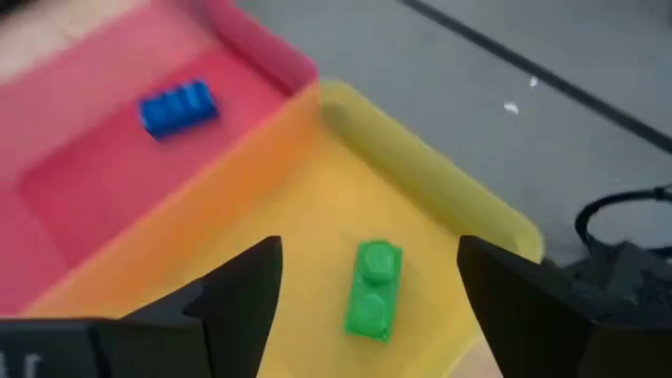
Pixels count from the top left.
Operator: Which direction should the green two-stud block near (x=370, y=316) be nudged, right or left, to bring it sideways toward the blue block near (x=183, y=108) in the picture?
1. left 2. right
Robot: 1. left
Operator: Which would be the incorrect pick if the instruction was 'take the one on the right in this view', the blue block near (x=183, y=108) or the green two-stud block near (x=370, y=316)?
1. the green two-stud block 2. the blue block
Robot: 2. the blue block
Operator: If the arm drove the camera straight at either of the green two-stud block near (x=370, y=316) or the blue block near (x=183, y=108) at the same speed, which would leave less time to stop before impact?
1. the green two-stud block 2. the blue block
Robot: 1. the green two-stud block
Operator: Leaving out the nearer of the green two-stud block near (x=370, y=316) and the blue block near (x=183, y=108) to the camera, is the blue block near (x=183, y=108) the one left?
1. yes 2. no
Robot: 1. yes
